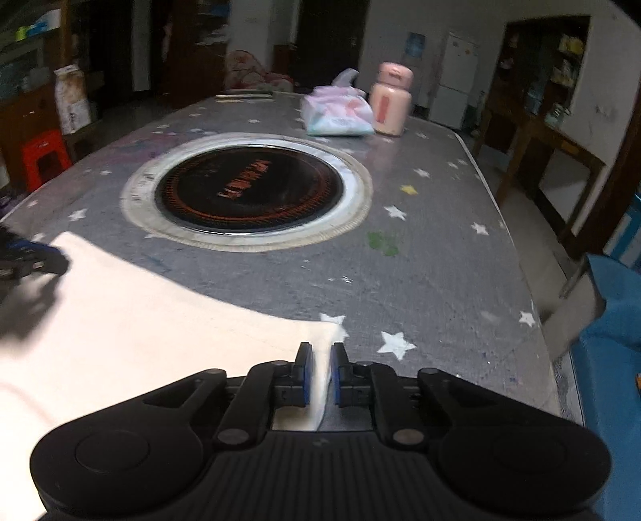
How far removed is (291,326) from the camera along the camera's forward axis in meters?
0.195

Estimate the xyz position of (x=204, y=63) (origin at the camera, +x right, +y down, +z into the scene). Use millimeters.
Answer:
(-1437, -2662, 2785)

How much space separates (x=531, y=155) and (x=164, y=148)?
10.517ft

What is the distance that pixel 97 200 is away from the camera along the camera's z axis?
0.283 m

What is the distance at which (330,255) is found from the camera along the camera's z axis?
0.256 metres

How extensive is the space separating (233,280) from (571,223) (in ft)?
8.177

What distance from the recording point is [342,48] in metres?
3.437

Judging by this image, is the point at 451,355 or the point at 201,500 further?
the point at 451,355

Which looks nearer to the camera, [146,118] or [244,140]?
[244,140]

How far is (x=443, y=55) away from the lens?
2910mm

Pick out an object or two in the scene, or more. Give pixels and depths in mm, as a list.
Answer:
- garment (140,321): 174 mm

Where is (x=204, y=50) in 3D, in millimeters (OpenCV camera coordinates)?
(-1425, -2788, 2655)

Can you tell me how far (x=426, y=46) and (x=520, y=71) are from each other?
4.584 ft

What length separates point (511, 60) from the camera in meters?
2.615

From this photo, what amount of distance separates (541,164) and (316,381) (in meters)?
3.049

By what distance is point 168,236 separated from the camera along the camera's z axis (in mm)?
251

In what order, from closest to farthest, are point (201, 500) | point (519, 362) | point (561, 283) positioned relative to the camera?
point (201, 500) < point (519, 362) < point (561, 283)

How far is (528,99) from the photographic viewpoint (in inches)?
102.13
